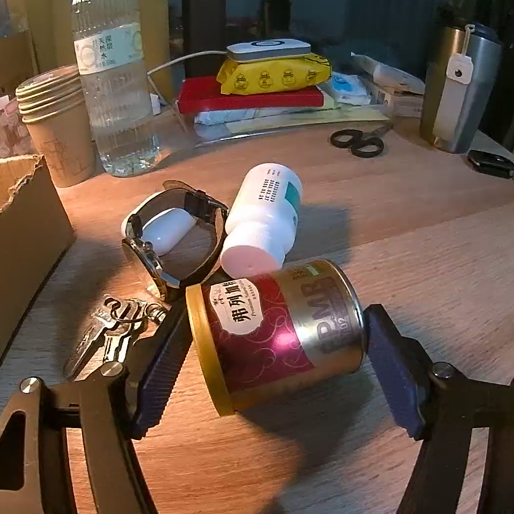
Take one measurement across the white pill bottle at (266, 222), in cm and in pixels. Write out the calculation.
Actual size ≈ 4.0 cm
Edge pixels: (228, 215), (297, 229)
Apparent size = sqrt((297 - 228)^2 + (229 - 215)^2) = 70 px
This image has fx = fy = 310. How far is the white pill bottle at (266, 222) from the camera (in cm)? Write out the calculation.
Distance from the camera = focal length * actual size / apparent size = 310 * 4.0 / 70 = 17.7 cm
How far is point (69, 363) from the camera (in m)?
0.129
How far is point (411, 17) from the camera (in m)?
0.561
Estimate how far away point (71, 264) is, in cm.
18.3
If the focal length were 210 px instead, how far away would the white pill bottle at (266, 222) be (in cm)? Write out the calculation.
Distance from the camera = focal length * actual size / apparent size = 210 * 4.0 / 70 = 12.0 cm
